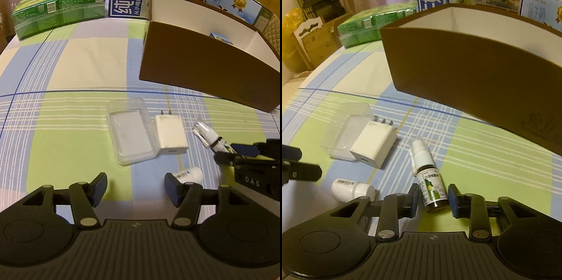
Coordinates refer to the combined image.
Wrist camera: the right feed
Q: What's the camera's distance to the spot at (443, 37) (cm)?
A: approx. 14.7 cm
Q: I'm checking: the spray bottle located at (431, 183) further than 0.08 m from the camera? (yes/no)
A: yes
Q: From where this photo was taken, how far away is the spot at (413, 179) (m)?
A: approx. 0.181 m
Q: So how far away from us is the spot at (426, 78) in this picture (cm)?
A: approx. 21.5 cm
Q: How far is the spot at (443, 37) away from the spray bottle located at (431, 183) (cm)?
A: approx. 15.3 cm
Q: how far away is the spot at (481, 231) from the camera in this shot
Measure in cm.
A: approx. 5.6 cm
